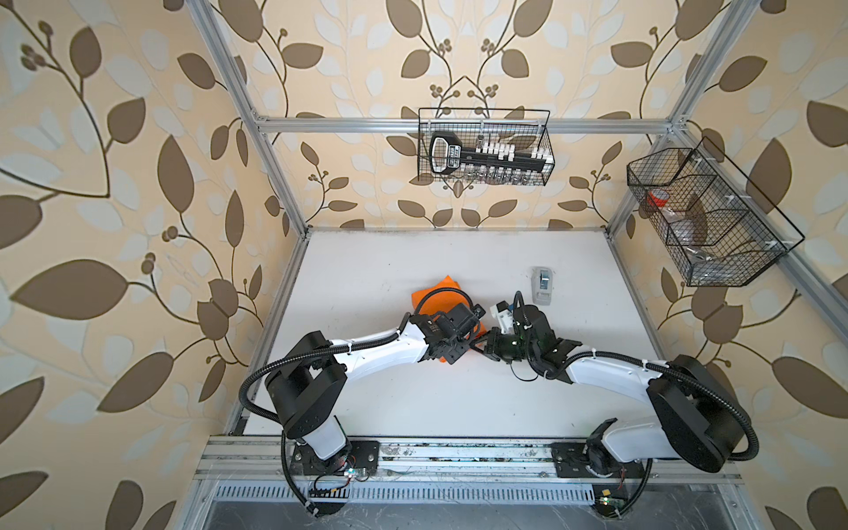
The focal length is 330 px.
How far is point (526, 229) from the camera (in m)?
1.26
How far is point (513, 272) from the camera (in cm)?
109.2
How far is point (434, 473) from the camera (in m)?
0.74
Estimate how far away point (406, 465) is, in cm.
75.2
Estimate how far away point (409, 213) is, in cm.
120.7
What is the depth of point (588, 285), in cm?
105.8
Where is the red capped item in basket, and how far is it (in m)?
(656, 196), 0.888 m
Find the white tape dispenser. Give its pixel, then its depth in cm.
(542, 277), 102.3 cm
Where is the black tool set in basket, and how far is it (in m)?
(446, 155), 0.861 m
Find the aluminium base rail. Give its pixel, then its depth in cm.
(238, 470), 74.2 cm
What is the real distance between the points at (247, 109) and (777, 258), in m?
1.27
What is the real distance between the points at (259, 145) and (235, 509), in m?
0.92
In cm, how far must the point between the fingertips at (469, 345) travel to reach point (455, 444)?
23.6
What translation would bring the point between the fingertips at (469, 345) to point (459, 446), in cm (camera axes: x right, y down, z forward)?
-3.0, 22.6, -6.9
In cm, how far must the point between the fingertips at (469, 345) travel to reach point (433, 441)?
24.4
